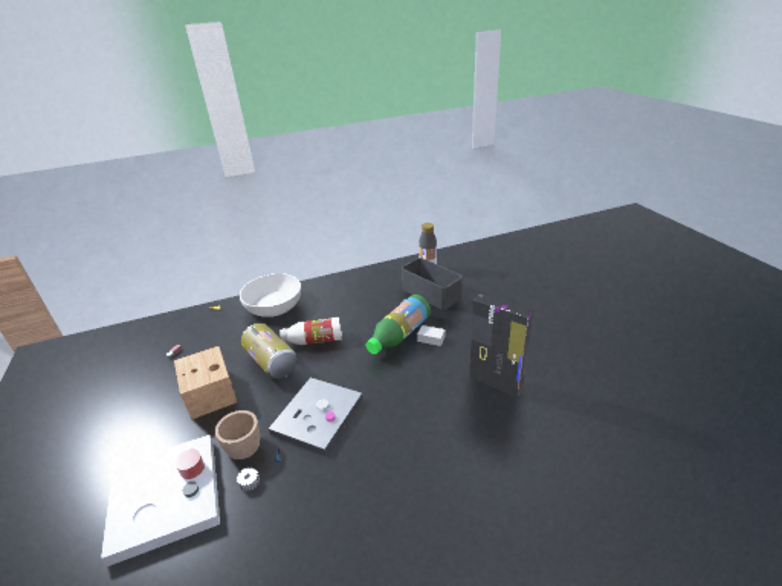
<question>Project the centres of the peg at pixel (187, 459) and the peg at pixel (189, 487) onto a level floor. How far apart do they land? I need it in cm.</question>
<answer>Approximately 4.0 centimeters</answer>
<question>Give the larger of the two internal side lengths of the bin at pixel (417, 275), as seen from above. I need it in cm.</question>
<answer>Approximately 13.5 centimeters</answer>
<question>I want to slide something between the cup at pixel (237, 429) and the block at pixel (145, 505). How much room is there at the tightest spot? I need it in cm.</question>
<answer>Approximately 1.6 centimeters</answer>
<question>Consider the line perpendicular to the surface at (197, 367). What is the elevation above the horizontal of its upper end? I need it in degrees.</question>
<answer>Approximately 89 degrees</answer>
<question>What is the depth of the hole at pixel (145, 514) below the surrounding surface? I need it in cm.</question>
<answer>Approximately 0.4 centimeters</answer>
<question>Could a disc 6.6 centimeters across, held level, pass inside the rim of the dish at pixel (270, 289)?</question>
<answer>Yes</answer>
